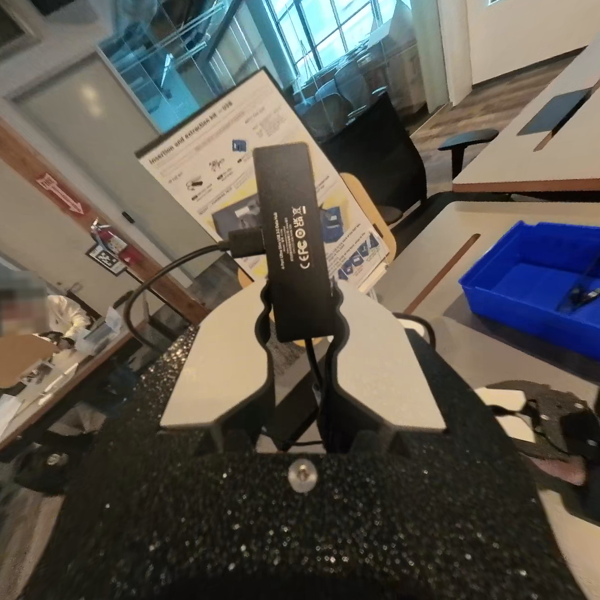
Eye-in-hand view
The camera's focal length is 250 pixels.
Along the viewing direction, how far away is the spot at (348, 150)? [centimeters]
120.9 cm.
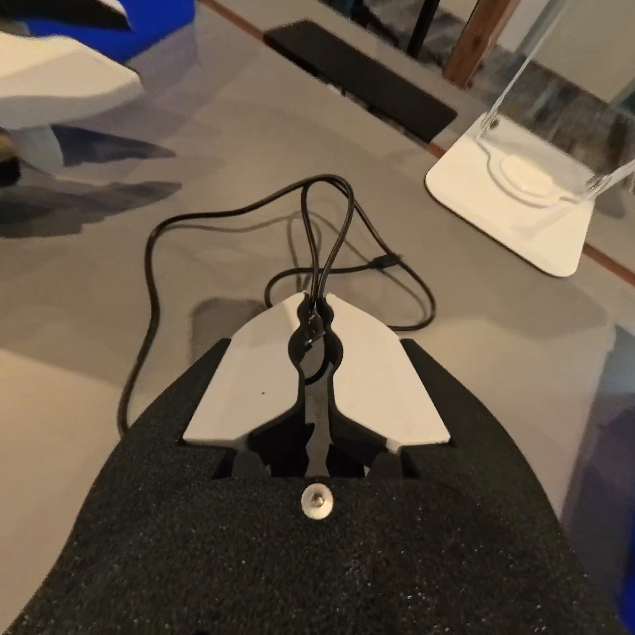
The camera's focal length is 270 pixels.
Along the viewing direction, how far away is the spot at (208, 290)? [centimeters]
17.8 cm.
